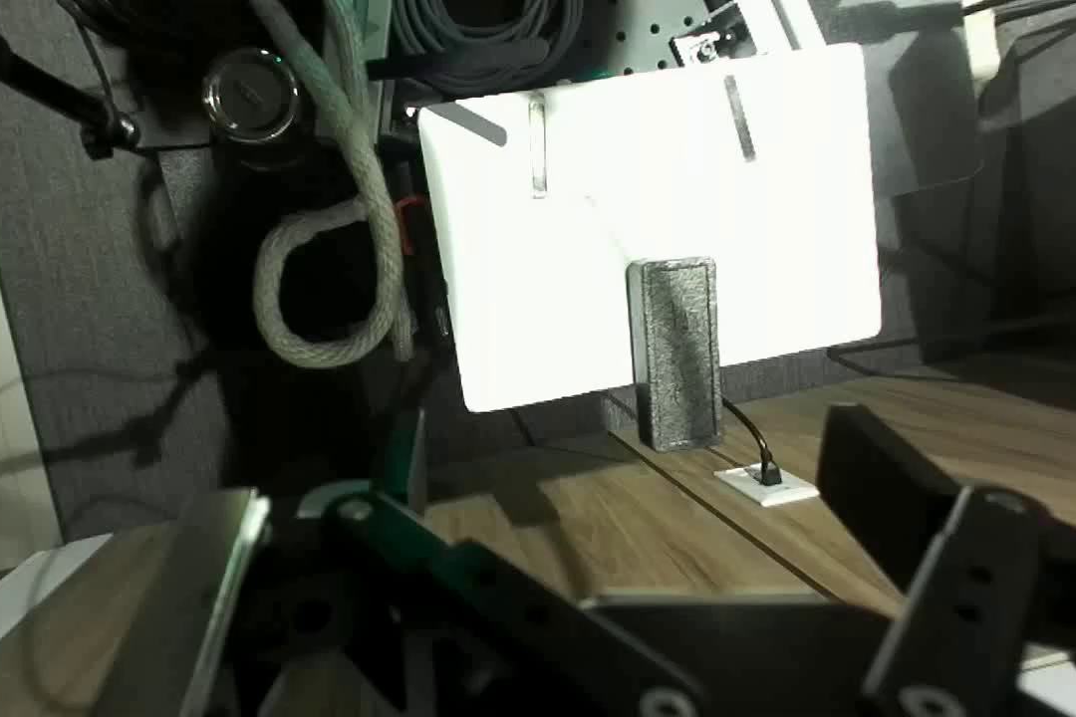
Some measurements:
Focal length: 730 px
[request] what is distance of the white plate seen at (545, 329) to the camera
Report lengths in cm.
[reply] 48.4
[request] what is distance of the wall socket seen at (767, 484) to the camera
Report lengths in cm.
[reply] 99.5
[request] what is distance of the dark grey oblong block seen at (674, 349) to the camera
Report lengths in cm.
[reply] 48.6
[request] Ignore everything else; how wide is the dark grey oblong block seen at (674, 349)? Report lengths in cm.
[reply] 5.7
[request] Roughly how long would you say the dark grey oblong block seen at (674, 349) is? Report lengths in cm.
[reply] 12.7
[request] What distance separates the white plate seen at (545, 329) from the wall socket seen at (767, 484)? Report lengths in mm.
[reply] 642
